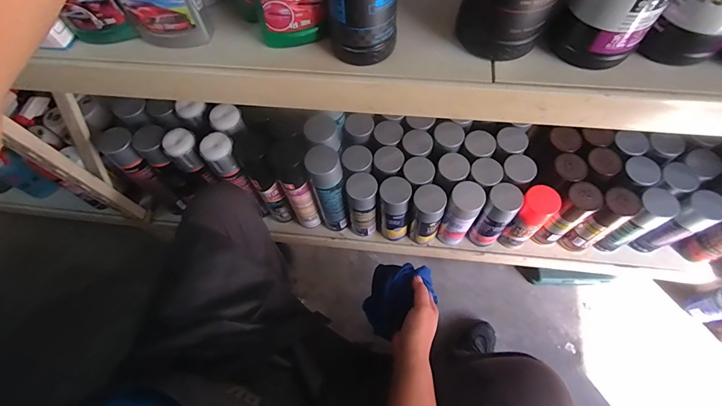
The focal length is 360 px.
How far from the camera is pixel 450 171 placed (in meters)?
0.70

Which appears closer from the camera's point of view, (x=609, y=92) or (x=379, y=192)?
(x=609, y=92)

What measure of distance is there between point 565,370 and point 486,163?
55.5cm

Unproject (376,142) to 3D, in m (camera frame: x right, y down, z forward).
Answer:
(0.032, -0.128, 0.749)

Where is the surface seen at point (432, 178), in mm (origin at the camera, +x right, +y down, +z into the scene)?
(141, -48, 698)

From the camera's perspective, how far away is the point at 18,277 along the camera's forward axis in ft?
3.33

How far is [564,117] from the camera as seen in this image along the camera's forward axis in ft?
1.23

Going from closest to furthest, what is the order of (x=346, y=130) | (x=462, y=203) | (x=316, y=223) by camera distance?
(x=462, y=203) < (x=346, y=130) < (x=316, y=223)

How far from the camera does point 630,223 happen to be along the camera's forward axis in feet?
2.34

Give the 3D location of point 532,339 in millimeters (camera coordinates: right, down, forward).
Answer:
(432, 344, 897)

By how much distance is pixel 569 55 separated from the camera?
36.5 centimetres

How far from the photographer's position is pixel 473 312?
0.92 meters

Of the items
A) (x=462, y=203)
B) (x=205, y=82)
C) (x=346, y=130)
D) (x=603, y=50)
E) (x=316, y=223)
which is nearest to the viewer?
(x=603, y=50)

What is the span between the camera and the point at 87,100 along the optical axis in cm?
81.3

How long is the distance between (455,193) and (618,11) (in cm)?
41.6

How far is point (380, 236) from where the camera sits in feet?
2.78

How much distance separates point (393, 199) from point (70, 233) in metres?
1.03

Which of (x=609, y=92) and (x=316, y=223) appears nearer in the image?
(x=609, y=92)

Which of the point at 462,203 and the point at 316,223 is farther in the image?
the point at 316,223

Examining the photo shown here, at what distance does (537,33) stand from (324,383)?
1.557 ft

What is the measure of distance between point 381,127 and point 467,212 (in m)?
0.25

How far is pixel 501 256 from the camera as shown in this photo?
834mm

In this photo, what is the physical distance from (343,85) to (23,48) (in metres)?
0.25
